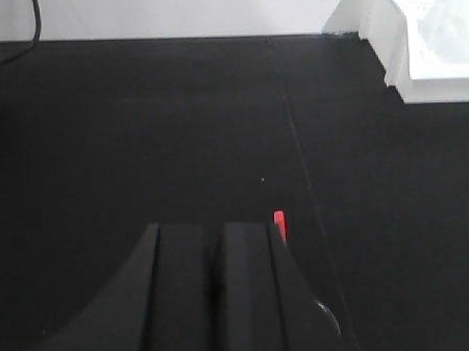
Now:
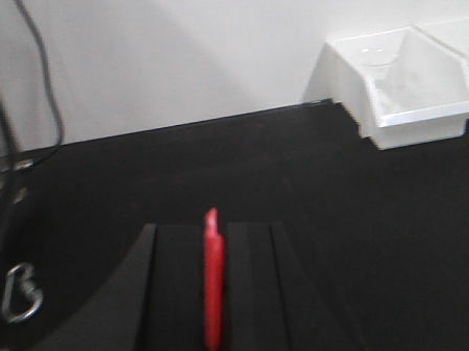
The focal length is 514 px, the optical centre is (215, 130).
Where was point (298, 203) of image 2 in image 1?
[301, 155]
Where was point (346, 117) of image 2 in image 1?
[372, 58]
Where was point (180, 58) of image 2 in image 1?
out of view
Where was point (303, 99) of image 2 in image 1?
[325, 28]
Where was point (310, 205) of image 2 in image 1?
[314, 160]
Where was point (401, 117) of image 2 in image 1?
[438, 70]
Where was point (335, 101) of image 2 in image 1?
[361, 36]
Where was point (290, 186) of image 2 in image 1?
[294, 133]
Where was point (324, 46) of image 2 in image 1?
out of view
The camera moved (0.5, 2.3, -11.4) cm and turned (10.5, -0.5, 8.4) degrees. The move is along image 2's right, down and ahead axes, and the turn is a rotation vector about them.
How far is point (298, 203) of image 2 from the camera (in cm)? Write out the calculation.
In image 1: (301, 155)
Lens distortion: small
With the camera's turn undone = (301, 155) rotated by (-10.5, 0.5, -8.4) degrees = (318, 237)
Disparity in y = 237 - 203 = 34 px
Pixels from centre = 237 - 130 = 107 px
Depth = (focal length * move down - pixels from centre * move ahead) / disparity = (514 * 2.3 - 107 * (-11.4)) / 34 = (1182.2 - (-1219.8)) / 34 = 2402 / 34 = 70.6 cm
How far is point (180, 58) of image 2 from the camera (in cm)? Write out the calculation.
In image 1: out of view, so can't triangulate
Estimated depth ~ 91.1 cm
